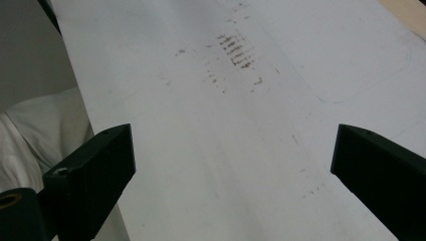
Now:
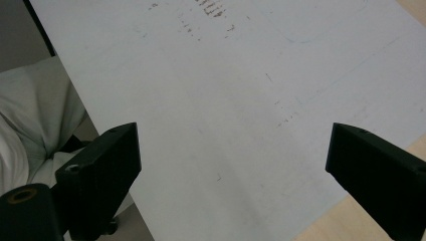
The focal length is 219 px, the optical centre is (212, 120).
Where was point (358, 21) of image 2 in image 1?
[400, 82]
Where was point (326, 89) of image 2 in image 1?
hidden
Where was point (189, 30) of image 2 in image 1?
[214, 81]
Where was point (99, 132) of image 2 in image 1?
hidden
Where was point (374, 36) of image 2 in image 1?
[419, 101]
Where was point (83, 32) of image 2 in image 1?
[109, 76]
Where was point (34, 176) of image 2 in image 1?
hidden
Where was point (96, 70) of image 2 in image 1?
[117, 117]
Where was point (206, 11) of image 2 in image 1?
[233, 61]
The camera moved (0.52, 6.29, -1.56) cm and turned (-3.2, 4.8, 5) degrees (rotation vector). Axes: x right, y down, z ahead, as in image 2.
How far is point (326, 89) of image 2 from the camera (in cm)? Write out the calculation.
In image 1: hidden, so can't triangulate
Depth ≈ 30.8 cm
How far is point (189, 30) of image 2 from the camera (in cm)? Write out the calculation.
In image 1: (214, 81)
Lens distortion: small
Corrected for the turn = (214, 81) rotated by (3.2, -4.8, -5) degrees = (192, 69)
Parallax in y = 69 − 30 = 39 px
Pixels from centre = 69 − 120 = -51 px
Depth = (focal length × move down − pixels from centre × move ahead) ÷ parallax = (219 × 6.29 − (-51) × (-1.56)) ÷ 39 = (1377.51 − 79.56) ÷ 39 = 1297.95 ÷ 39 = 33.3 cm
